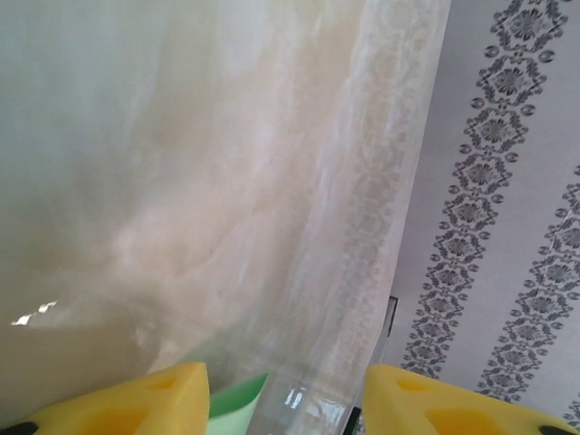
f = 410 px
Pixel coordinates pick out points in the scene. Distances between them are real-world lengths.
The estimated distance from point (456, 301) to point (556, 310) is 14cm.
The scene depth at point (417, 278) is 67cm.
The range from the camera to point (124, 244) is 8cm.
Taking depth into account, point (332, 349) and point (105, 123) are 26cm apart.
Measured from the camera, point (332, 349) is 29cm away.
The depth of point (556, 310) is 59cm.
The distance from the camera to point (458, 260) comes out to 62cm.
